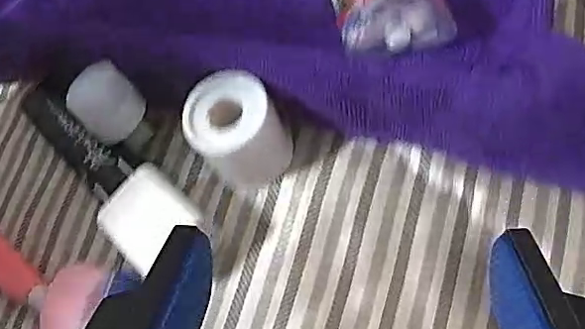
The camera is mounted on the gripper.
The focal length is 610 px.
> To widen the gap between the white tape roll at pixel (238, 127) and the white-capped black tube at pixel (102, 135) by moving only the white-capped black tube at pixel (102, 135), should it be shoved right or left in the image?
left
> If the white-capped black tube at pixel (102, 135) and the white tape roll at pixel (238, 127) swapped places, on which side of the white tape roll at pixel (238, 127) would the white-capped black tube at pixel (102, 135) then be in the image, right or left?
right
